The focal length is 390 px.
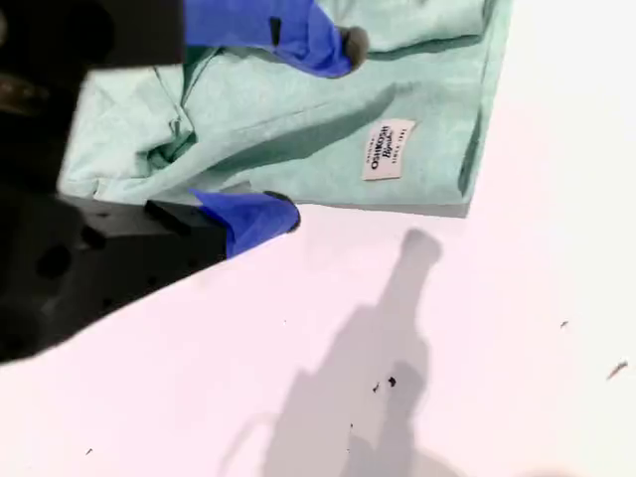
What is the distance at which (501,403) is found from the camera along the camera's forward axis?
0.407 ft

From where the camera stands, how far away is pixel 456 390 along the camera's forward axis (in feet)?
0.43

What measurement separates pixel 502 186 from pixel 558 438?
0.266 feet

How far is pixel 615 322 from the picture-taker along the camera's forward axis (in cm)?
11.3

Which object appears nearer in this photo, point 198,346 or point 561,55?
point 561,55

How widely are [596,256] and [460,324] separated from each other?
4.6 cm

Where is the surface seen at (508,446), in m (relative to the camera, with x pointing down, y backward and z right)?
(0.063, -0.121, 0.058)

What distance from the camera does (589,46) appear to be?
0.13 m

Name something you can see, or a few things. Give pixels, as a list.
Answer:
- label (388, 149)

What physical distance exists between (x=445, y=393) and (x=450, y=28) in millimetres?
132

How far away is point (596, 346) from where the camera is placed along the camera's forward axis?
114mm

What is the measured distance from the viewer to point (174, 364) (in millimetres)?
215

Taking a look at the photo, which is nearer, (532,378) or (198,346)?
(532,378)

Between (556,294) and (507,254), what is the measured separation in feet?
0.06

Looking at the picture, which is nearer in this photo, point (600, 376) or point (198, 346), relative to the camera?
point (600, 376)

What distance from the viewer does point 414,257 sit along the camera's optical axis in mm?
146

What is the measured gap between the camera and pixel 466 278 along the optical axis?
0.445 ft

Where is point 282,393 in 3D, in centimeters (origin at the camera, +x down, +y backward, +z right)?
(6.5, -17.0, -1.7)
